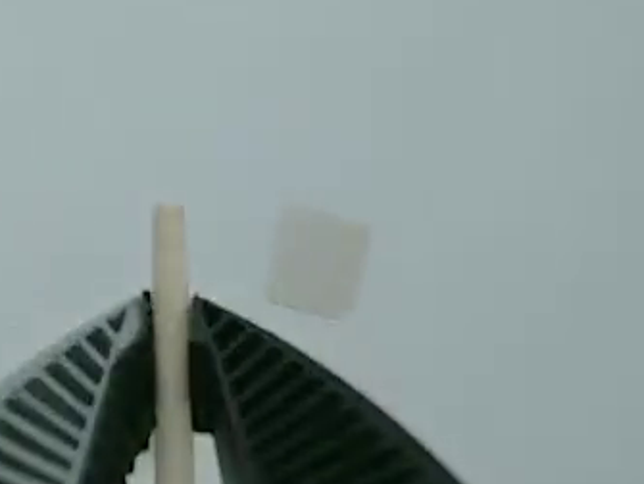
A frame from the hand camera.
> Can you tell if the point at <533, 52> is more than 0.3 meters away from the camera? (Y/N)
Y
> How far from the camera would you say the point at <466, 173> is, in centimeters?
52.2 centimeters
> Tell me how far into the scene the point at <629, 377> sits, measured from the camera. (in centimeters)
58.0 centimeters
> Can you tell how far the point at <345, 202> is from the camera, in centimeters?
49.6 centimeters
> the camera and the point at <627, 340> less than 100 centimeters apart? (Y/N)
Y
